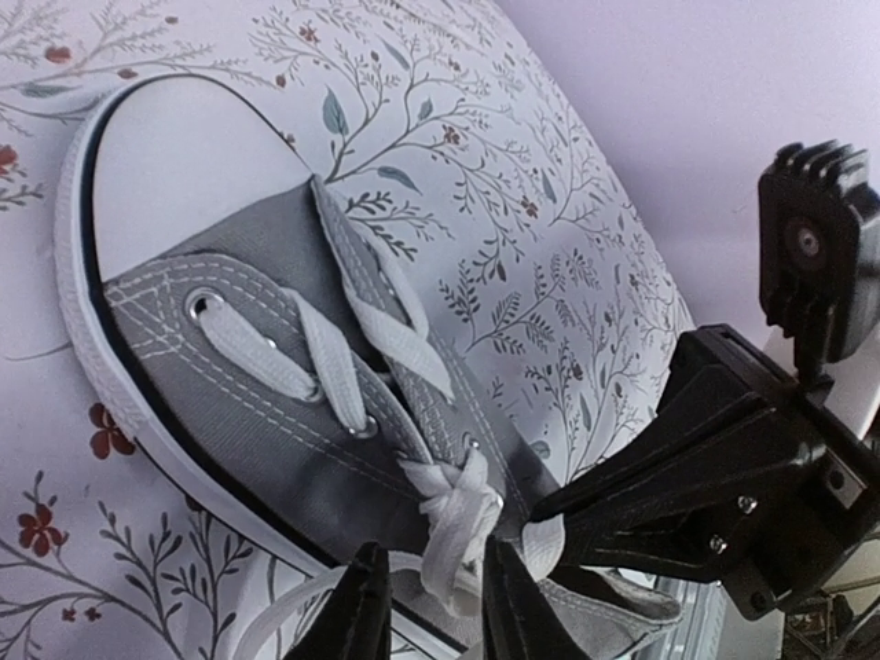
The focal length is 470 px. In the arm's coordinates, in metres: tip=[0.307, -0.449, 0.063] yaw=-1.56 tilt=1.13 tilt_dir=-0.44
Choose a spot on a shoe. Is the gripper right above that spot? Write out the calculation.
Shoe: pixel (261, 385)
Where the gripper would land: (423, 560)
Error right in the image ≈ -0.036 m
Error up in the image ≈ 0.037 m
Image right, in the arm's axes = (cos(yaw), sin(yaw)) = (cos(-1.56), sin(-1.56)) = (0.011, -1.000)
Image up, in the arm's axes = (-sin(yaw), cos(yaw)) = (1.000, 0.011)
Move = error right * image right + error up * image up = -0.036 * (0.011, -1.000) + 0.037 * (1.000, 0.011) = (0.037, 0.036) m
New position = tip + move = (0.307, -0.449) + (0.037, 0.036) = (0.344, -0.413) m
Length of the move = sqrt(0.037^2 + 0.036^2) = 0.052 m
Lined up (within 0.02 m)? 0.052 >= 0.02, so no
